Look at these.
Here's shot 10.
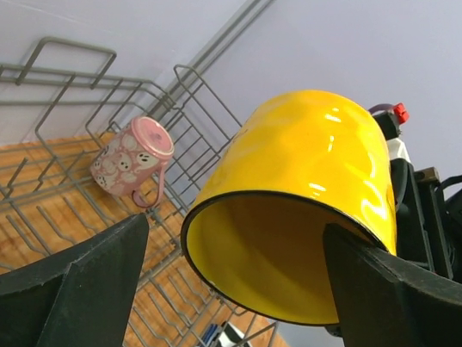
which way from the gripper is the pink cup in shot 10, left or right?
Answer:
Left.
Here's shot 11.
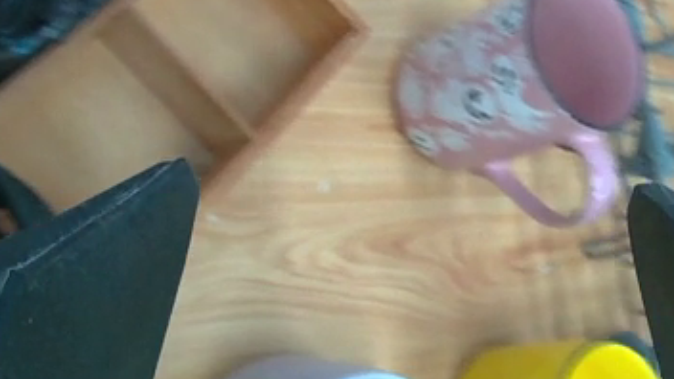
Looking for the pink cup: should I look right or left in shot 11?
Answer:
Right.
